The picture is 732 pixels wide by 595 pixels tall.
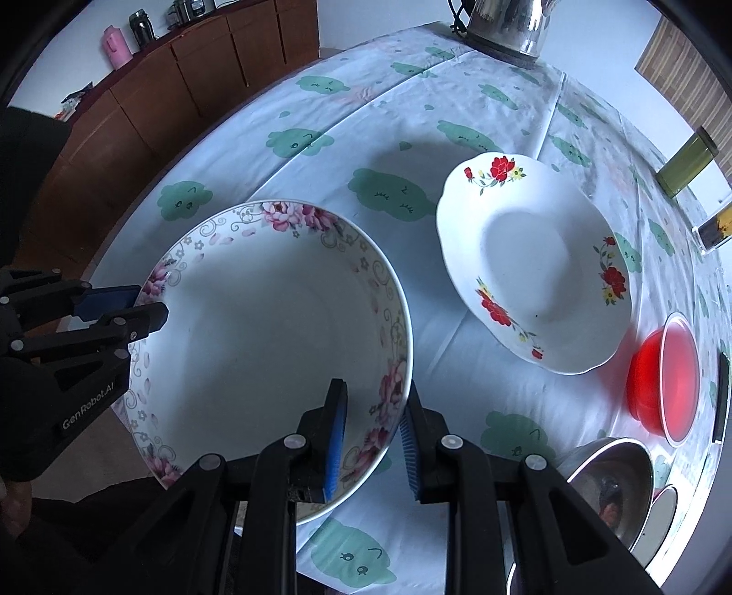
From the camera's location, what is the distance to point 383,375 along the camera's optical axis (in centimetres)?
12.7

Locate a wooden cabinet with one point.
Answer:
[150,92]

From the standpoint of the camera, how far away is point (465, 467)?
0.064 m

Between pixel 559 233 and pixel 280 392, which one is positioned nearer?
pixel 280 392

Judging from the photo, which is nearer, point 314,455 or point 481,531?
point 481,531

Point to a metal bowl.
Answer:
[608,484]

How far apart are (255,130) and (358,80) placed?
14.7 centimetres

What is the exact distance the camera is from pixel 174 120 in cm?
107.7

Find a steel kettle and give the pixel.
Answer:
(507,22)

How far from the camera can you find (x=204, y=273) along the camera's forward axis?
160mm

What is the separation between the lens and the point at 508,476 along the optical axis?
0.208 ft

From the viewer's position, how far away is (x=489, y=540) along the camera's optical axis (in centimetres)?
4.0

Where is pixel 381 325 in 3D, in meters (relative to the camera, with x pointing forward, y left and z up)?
(0.133, -0.006, -0.005)

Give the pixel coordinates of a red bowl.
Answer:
(663, 380)

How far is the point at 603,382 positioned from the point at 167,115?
203.7cm

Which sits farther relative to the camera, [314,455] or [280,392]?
[280,392]

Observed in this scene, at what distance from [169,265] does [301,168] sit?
0.430 ft

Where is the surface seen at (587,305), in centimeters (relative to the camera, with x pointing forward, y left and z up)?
(17.7, -17.6, 0.7)

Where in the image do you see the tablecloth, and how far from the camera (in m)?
(348, 137), 0.220 m

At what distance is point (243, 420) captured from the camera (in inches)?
5.73

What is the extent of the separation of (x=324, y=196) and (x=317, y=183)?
0.051 ft

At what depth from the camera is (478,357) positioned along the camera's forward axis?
16.9cm
